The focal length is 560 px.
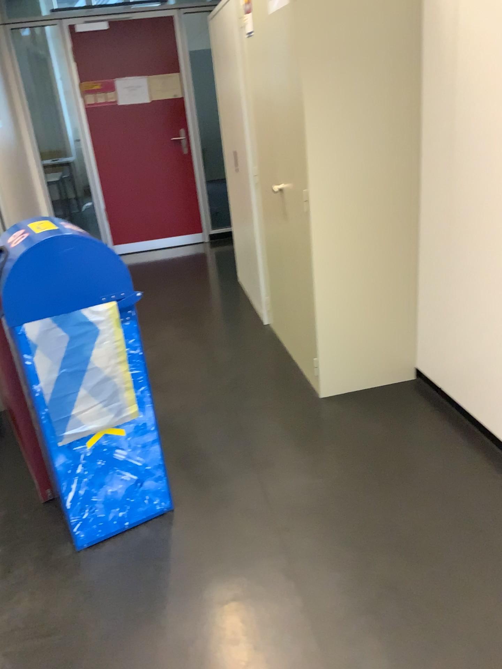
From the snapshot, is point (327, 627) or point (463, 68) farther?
point (463, 68)

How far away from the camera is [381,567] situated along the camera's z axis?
1727mm

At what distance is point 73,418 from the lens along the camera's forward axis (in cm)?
178

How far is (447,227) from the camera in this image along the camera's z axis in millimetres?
2268

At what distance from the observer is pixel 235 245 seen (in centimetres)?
422

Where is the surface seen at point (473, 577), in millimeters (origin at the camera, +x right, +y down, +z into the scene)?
(665, 746, 1657)

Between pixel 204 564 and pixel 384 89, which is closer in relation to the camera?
pixel 204 564

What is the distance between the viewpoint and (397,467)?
217 centimetres

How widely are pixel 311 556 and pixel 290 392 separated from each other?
1085 millimetres

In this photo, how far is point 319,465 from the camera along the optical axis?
7.32ft

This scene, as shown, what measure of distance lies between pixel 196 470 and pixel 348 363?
0.90 m

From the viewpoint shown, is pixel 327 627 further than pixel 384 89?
No

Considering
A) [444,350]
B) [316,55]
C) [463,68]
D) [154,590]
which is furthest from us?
[444,350]

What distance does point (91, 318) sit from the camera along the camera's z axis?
1.71 m

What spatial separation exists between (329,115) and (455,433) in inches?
55.5

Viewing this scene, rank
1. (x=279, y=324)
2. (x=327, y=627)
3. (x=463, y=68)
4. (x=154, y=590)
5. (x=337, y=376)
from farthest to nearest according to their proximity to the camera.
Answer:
1. (x=279, y=324)
2. (x=337, y=376)
3. (x=463, y=68)
4. (x=154, y=590)
5. (x=327, y=627)

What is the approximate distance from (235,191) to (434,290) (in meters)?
1.90

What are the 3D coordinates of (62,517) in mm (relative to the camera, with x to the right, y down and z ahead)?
(-705, 717, 2098)

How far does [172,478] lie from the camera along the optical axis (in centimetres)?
225

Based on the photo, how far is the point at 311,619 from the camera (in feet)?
5.21

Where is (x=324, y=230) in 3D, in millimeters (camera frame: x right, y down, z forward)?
(320, -419, 2398)

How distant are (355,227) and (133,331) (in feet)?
3.74

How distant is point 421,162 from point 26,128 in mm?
3427
